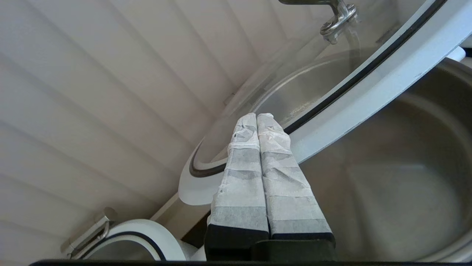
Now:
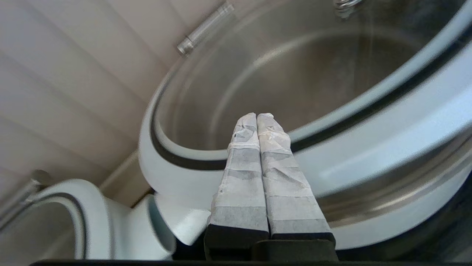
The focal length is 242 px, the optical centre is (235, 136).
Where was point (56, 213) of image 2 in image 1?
[126, 247]
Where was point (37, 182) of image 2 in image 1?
[107, 218]
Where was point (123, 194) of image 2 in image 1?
[173, 225]
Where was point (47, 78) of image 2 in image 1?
[118, 131]
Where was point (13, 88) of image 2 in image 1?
[93, 141]
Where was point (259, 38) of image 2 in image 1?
[297, 94]
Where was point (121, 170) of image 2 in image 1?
[170, 204]
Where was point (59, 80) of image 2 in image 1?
[127, 132]
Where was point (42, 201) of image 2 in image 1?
[116, 237]
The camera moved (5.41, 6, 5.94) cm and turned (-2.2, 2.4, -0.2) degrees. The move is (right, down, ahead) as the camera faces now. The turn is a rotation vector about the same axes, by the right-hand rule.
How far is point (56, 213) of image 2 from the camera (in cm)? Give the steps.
In image 1: (126, 247)
Lens distortion: small
Corrected for the turn = (126, 247) rotated by (2.2, -2.4, 0.2) degrees = (115, 238)
Parallax in x = 115 - 56 = 59 px
Pixels from centre = 115 - 235 = -120 px
Depth = (focal length · move right - pixels from centre · move ahead) / parallax = (242 · 5.41 - (-120) · 5.94) / 59 = (1309.22 - (-712.8)) / 59 = 2022.02 / 59 = 34.3 cm
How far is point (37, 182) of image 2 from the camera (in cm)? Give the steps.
In image 1: (107, 218)
Lens distortion: small
Corrected for the turn = (107, 218) rotated by (2.2, -2.4, 0.2) degrees = (95, 209)
Parallax in x = 95 - 37 = 58 px
Pixels from centre = 95 - 235 = -140 px
Depth = (focal length · move right - pixels from centre · move ahead) / parallax = (242 · 5.41 - (-140) · 5.94) / 58 = (1309.22 - (-831.6)) / 58 = 2140.82 / 58 = 36.9 cm
